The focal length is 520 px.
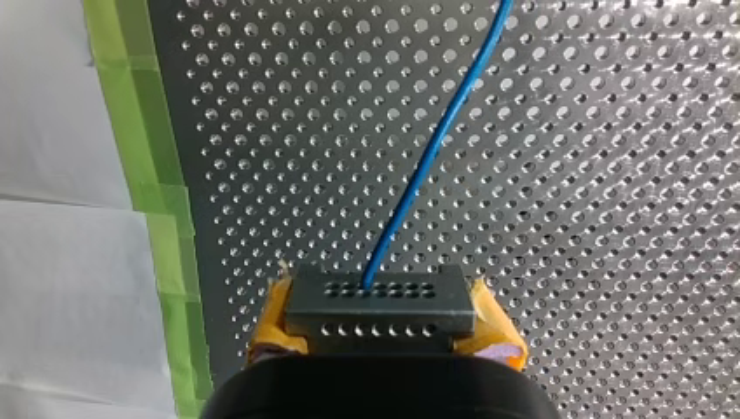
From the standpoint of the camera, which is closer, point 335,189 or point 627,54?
point 627,54

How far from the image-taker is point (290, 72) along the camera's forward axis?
15.08 inches

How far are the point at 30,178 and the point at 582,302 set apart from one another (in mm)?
478

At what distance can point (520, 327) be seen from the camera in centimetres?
45.5

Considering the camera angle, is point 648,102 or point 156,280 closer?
point 648,102

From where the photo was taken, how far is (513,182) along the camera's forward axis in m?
0.401

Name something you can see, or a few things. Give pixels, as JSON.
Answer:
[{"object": "connector", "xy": [381, 302]}]

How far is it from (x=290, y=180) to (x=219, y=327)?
0.170 meters

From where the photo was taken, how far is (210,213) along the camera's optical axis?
0.443 m

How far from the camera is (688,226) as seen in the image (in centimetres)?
39.8

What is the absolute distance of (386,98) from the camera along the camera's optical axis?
383mm

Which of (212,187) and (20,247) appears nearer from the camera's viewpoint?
(212,187)

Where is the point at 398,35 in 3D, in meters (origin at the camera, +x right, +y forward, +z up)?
(0.018, 0.363, 0.130)

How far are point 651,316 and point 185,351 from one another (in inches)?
16.64

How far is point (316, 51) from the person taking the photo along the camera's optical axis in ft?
1.228

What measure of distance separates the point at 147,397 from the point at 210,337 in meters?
0.118

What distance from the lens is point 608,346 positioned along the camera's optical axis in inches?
17.91

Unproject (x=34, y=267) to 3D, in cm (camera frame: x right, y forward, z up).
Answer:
(-32.0, 49.9, -4.1)
